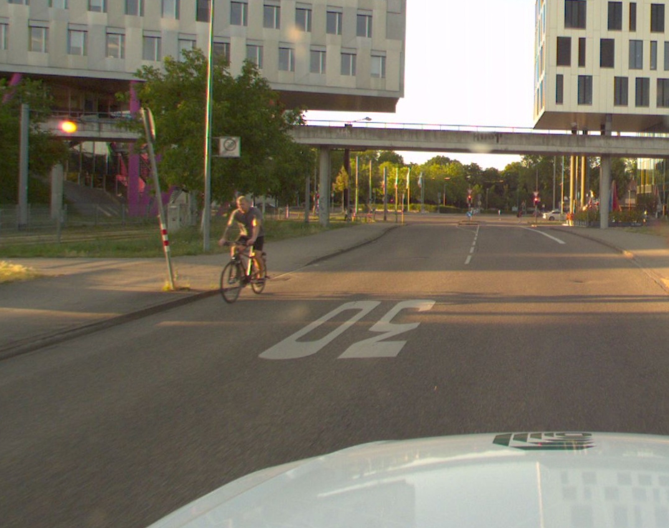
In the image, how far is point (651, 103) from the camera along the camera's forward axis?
1918 inches

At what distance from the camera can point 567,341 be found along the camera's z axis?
6411 millimetres

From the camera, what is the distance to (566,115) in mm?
52490

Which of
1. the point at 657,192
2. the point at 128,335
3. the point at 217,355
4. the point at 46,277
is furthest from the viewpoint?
the point at 657,192

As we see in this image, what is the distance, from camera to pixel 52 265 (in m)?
16.8

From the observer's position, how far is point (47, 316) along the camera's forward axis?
989 centimetres

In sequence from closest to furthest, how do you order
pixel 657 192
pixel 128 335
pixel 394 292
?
pixel 128 335 → pixel 394 292 → pixel 657 192

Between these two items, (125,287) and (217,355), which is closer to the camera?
(217,355)

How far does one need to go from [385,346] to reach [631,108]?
169 feet

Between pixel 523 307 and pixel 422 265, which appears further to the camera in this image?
pixel 422 265

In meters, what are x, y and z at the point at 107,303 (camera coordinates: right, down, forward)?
(-3.24, 0.53, 11.08)

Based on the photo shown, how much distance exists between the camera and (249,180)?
85.3 ft

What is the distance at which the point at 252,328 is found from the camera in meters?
8.71

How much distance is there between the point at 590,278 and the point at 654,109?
4532cm

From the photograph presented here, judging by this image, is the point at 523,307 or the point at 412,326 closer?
the point at 412,326

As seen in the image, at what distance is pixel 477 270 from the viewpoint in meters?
14.6

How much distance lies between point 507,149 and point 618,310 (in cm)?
3519

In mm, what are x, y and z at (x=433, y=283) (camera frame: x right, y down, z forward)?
(2047, 418, 12612)

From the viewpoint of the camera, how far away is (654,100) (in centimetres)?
4857

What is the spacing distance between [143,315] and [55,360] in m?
2.77

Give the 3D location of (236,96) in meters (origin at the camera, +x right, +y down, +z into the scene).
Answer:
(-3.90, -7.17, 28.38)

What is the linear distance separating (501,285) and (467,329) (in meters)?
4.30

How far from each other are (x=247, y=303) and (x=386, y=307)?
2.42 m
